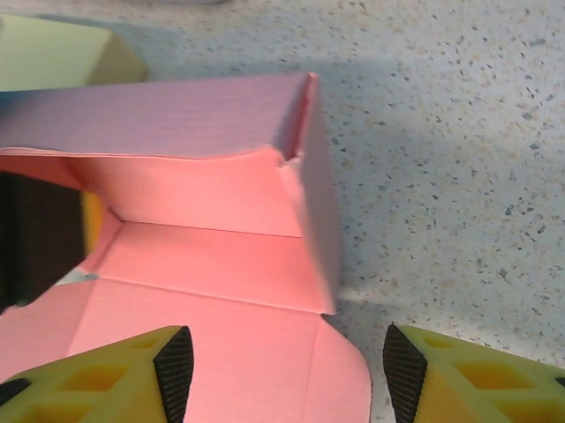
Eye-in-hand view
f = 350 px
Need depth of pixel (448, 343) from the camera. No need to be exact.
Its depth is about 8cm.
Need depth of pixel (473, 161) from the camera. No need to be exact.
Its depth is about 18cm.
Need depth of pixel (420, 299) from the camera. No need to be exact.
Its depth is about 17cm.
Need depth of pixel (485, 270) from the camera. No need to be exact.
Its depth is about 17cm.
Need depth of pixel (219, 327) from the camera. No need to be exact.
Its depth is about 19cm.
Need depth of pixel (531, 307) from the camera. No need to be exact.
Its depth is about 16cm.
